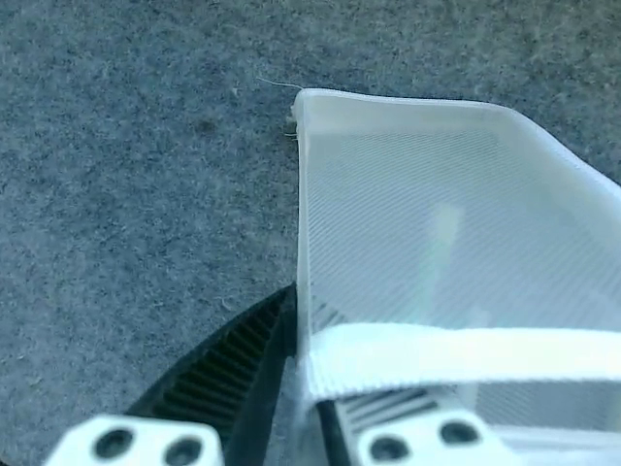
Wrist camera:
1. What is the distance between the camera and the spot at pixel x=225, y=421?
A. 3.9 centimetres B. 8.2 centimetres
B
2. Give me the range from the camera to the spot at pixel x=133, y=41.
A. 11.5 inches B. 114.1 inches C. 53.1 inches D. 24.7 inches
A
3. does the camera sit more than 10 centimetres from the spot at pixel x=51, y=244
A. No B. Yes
B
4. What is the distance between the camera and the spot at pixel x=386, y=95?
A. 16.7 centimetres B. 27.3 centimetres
B
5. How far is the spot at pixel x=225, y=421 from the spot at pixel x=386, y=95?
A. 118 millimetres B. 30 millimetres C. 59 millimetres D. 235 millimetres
D
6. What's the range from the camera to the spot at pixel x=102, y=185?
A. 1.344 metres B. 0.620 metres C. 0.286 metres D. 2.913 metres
C
